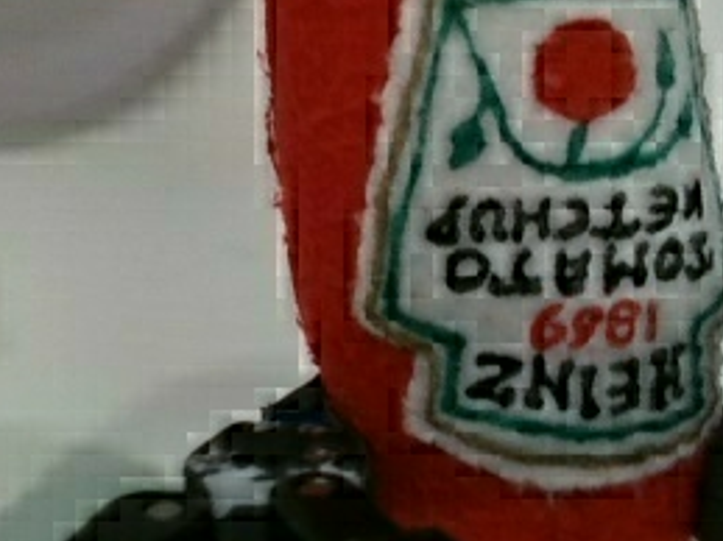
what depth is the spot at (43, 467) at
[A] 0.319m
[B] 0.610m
[A] 0.319m

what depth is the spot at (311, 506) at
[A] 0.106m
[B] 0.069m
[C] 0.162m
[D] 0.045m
[A] 0.106m

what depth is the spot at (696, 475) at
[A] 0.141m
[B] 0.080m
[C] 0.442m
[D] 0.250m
[A] 0.141m

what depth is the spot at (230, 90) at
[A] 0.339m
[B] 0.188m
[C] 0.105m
[A] 0.339m

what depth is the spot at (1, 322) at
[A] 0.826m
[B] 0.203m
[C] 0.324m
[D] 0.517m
[C] 0.324m

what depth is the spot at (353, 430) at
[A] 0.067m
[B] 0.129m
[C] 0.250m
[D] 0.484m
[B] 0.129m

